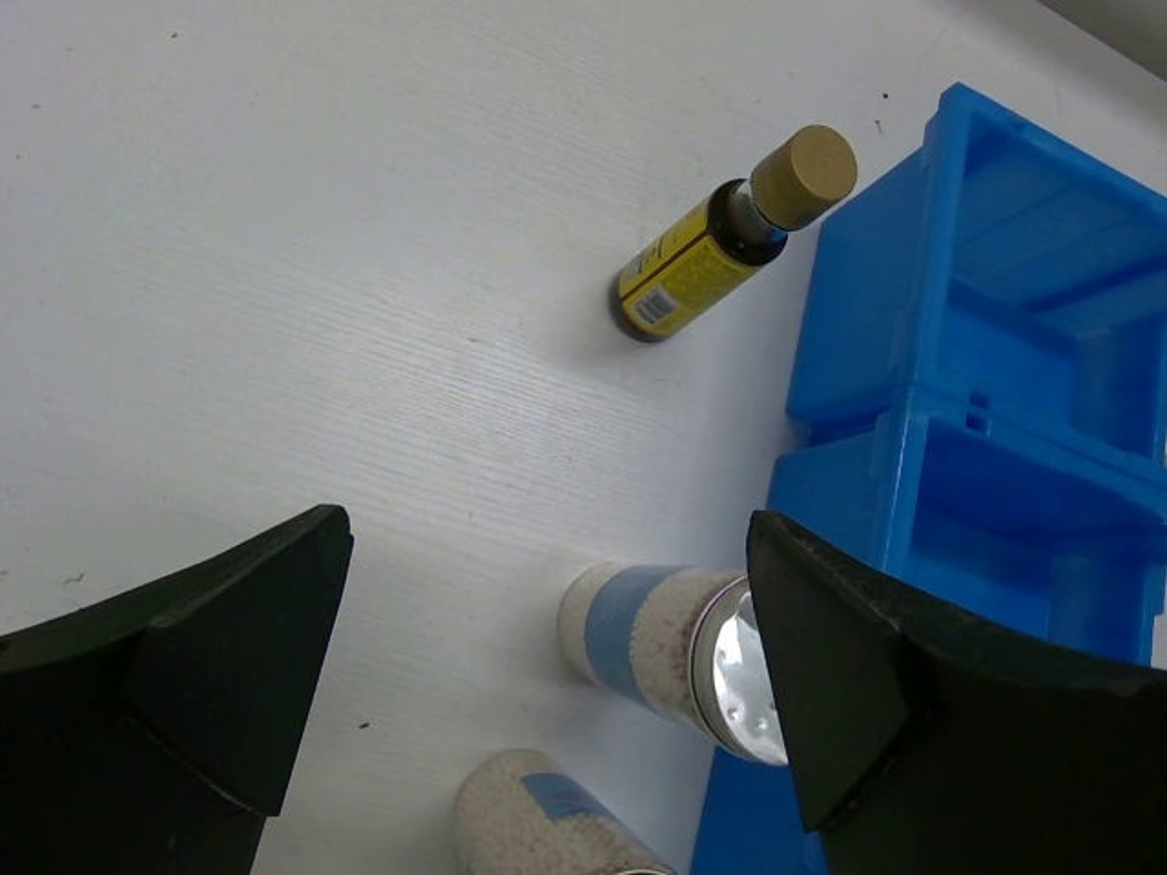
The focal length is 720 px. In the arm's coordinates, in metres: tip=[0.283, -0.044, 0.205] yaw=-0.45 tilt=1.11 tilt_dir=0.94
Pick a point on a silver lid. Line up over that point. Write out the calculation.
Silver lid: at (726, 673)
Spot straight below the gripper: (416, 558)
Gap right in the picture ≈ 0.071 m
Gap up in the picture ≈ -0.038 m
Picture right, in the arm's axes = (cos(yaw), sin(yaw)) = (cos(-0.45), sin(-0.45)) = (0.900, -0.435)
Picture up, in the arm's axes = (-sin(yaw), cos(yaw)) = (0.435, 0.900)
Move = gap right × picture right + gap up × picture up = 0.071 × (0.900, -0.435) + (-0.038) × (0.435, 0.900) = (0.047, -0.065) m
Goal = tip + move = (0.283, -0.044) + (0.047, -0.065) = (0.330, -0.109) m
Length of the move = √(0.047² + (-0.065)²) = 0.080 m
Lined up already (within 0.02 m)? 0.080 ≥ 0.02, so no
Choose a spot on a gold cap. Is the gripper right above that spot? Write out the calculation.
Gold cap: at (799, 181)
Spot straight below the gripper: (416, 558)
Gap right in the picture ≈ 0.103 m
Gap up in the picture ≈ 0.123 m
Picture right, in the arm's axes = (cos(yaw), sin(yaw)) = (cos(-0.45), sin(-0.45)) = (0.900, -0.435)
Picture up, in the arm's axes = (-sin(yaw), cos(yaw)) = (0.435, 0.900)
Move = gap right × picture right + gap up × picture up = 0.103 × (0.900, -0.435) + 0.123 × (0.435, 0.900) = (0.146, 0.066) m
Goal = tip + move = (0.283, -0.044) + (0.146, 0.066) = (0.429, 0.022) m
Length of the move = √(0.146² + 0.066²) = 0.160 m
Lined up (within 0.02 m)? 0.160 ≥ 0.02, so no
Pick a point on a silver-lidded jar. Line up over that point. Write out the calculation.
Silver-lidded jar: at (659, 633)
Spot straight below the gripper: (416, 558)
Gap right in the picture ≈ 0.067 m
Gap up in the picture ≈ -0.028 m
Picture right, in the arm's axes = (cos(yaw), sin(yaw)) = (cos(-0.45), sin(-0.45)) = (0.900, -0.435)
Picture up, in the arm's axes = (-sin(yaw), cos(yaw)) = (0.435, 0.900)
Move = gap right × picture right + gap up × picture up = 0.067 × (0.900, -0.435) + (-0.028) × (0.435, 0.900) = (0.048, -0.054) m
Goal = tip + move = (0.283, -0.044) + (0.048, -0.054) = (0.331, -0.098) m
Length of the move = √(0.048² + (-0.054)²) = 0.072 m
Lined up already (within 0.02 m)? 0.072 ≥ 0.02, so no
